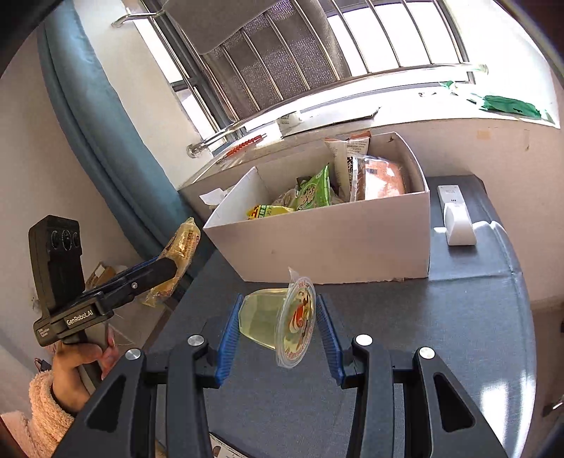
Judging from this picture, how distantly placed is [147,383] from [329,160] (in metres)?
0.387

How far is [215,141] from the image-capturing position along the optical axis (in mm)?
885

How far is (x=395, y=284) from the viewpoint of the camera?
232 mm

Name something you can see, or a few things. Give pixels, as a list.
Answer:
- tabletop (458, 317)
- jelly cup (271, 322)

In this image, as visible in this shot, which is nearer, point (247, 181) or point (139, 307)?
point (247, 181)

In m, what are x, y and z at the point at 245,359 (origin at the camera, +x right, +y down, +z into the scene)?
(-0.041, 0.146, 0.245)

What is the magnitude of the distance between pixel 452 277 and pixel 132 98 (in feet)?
3.389

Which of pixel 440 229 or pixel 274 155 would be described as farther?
pixel 274 155

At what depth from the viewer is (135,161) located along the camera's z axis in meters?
0.544

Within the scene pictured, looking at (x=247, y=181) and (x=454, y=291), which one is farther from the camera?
(x=247, y=181)

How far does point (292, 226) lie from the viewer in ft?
0.757

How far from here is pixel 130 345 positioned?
761mm

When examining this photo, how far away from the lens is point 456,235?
213 mm

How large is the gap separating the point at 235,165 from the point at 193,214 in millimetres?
289

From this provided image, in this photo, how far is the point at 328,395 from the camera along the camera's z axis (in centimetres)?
17.3

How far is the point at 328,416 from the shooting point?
154 mm

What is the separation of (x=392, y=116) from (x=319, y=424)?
53.1 cm

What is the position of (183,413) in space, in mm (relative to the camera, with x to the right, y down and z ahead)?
(-25, 46, 41)
